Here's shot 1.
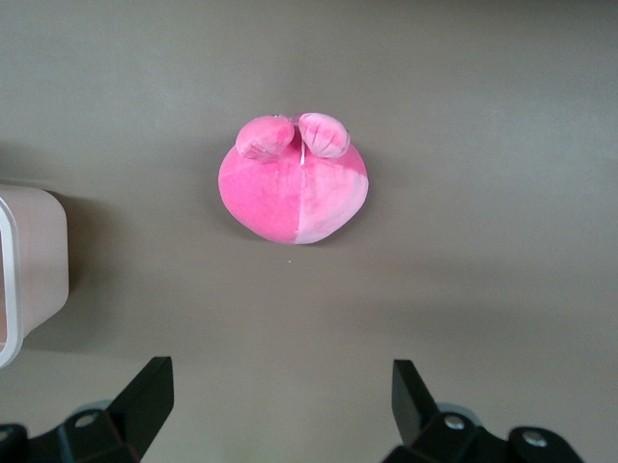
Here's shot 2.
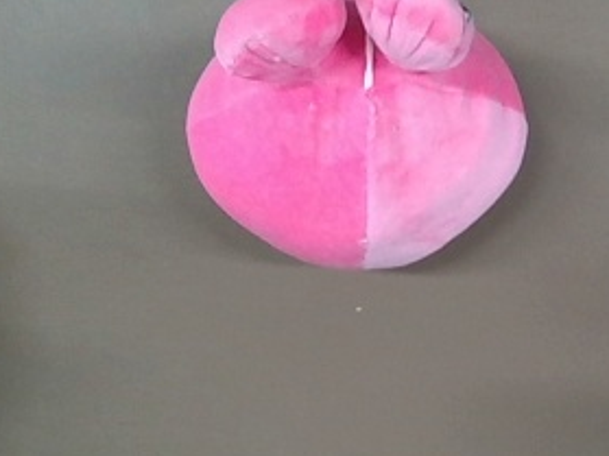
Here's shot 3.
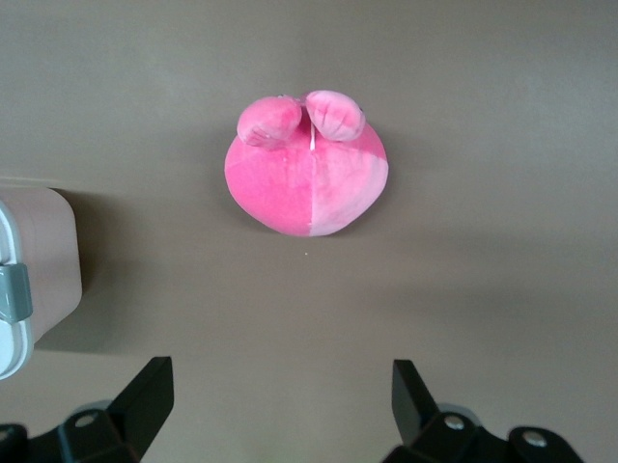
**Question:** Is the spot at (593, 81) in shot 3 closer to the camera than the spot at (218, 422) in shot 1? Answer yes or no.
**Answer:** Yes.

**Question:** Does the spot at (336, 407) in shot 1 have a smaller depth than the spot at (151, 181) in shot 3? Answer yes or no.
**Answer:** No.

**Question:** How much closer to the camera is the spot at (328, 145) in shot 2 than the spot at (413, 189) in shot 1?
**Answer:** 13.2 cm.

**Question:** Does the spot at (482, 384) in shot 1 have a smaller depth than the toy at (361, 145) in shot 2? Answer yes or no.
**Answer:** No.

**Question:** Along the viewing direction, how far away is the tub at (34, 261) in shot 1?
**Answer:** Approx. 46.0 cm.

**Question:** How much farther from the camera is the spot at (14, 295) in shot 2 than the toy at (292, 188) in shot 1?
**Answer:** 18.8 cm.

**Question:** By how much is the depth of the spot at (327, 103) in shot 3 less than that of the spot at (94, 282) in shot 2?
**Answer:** 27.2 cm.

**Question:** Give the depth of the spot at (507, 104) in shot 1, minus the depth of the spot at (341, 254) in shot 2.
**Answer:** 7.0 cm.

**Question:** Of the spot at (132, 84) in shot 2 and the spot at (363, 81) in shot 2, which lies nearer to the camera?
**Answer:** The spot at (363, 81) in shot 2.

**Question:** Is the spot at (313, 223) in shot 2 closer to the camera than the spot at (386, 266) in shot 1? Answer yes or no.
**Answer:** Yes.

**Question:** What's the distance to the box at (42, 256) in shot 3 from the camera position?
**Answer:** Approx. 45.1 cm.

